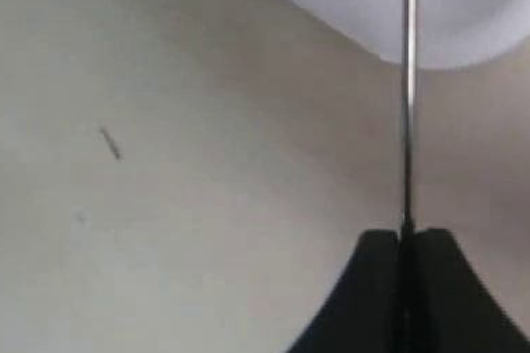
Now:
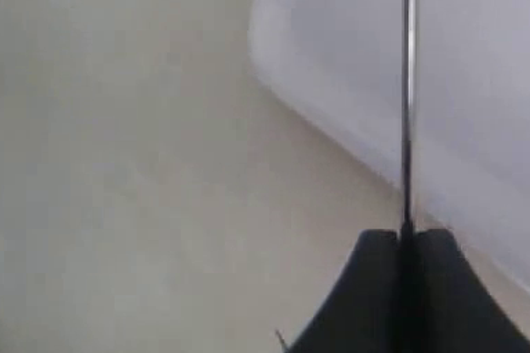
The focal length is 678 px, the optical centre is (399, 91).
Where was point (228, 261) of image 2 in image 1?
[42, 62]
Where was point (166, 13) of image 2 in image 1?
out of view
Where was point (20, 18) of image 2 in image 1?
out of view
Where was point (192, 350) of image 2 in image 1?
[11, 163]
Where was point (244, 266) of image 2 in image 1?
[61, 66]
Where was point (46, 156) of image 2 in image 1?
out of view
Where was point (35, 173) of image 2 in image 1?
out of view
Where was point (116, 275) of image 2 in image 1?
out of view
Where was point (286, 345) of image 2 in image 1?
[111, 145]
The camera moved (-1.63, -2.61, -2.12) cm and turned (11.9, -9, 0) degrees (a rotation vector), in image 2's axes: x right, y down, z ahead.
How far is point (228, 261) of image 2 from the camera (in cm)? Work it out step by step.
Match in image 1: (42, 62)
Lens distortion: small
With the camera's turn undone = (42, 62) rotated by (-11.9, 9, 0) degrees = (165, 201)
Disparity in x = 165 - 228 = -63 px
Pixels from centre = 165 - 399 = -234 px
Depth = (focal length · move right - pixels from centre · move ahead) / disparity = (678 · (-1.63) - (-234) · (-2.12)) / (-63) = (-1105.14 - 496.08) / (-63) = -1601.22 / (-63) = 25.4 cm
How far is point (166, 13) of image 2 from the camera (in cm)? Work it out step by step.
Match in image 1: out of view, so can't triangulate
Estimated depth ≈ 33.1 cm
